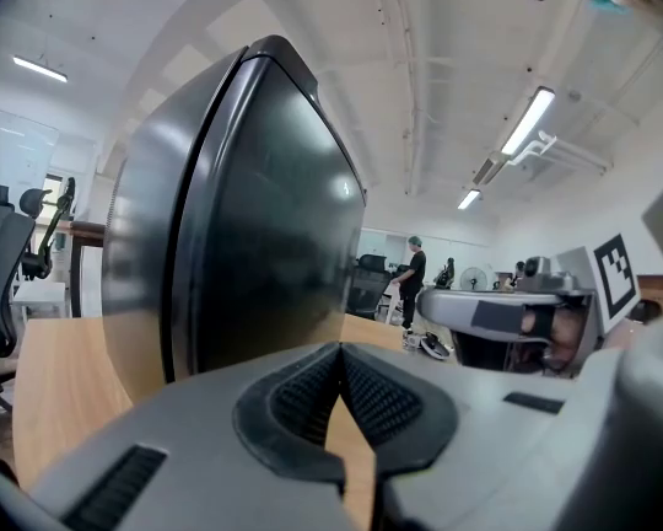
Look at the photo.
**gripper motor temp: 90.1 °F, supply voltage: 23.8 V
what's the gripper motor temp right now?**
90.1 °F

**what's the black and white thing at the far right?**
a square fiducial marker

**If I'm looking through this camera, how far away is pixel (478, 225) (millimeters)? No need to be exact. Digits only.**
4794

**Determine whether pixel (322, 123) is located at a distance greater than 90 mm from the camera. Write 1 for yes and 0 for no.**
1

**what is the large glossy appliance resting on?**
a light wooden surface

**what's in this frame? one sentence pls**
A wide-angle wrist view of a bright indoor workspace, with black gripper fingers in front of a big dark glossy box-shaped appliance on a wooden surface, and a person in dark clothes in the background.

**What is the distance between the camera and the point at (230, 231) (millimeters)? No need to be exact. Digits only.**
113

